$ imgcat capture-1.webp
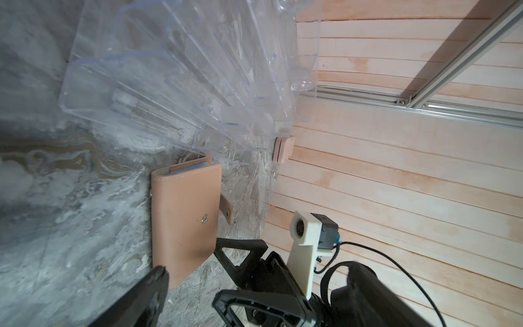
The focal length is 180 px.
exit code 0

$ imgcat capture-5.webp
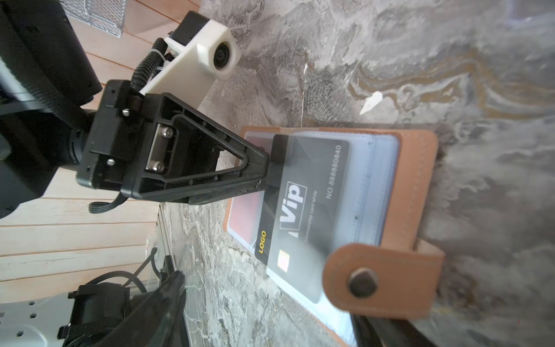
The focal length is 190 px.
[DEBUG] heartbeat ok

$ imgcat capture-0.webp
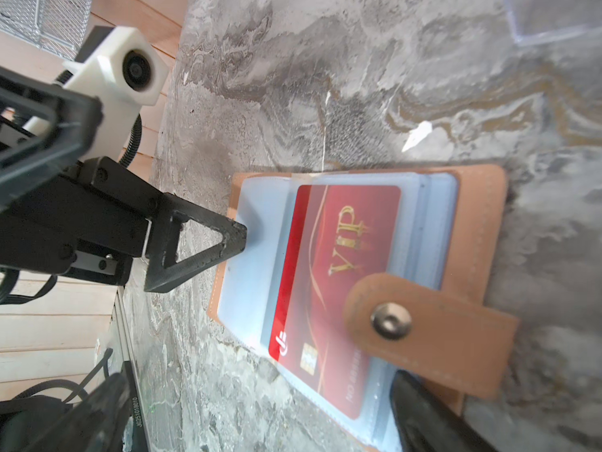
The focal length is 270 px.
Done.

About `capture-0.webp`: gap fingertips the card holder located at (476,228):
3.4 inches.
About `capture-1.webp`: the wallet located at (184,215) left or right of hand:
Left.
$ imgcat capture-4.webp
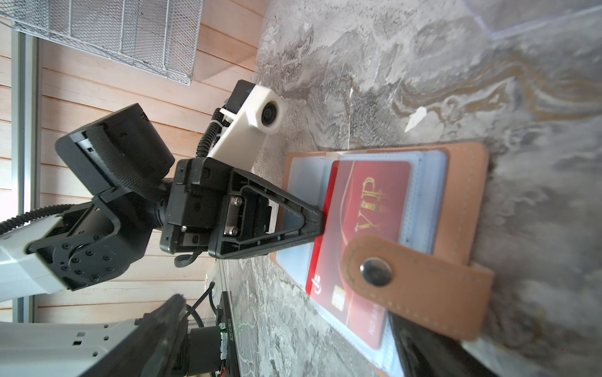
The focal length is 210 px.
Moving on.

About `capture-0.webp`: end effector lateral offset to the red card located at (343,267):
1.3 inches to the right.
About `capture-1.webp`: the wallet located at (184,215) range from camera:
6.5 inches.
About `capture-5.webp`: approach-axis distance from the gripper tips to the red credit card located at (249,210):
2.8 inches.
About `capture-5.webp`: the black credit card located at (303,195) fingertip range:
1.9 inches.
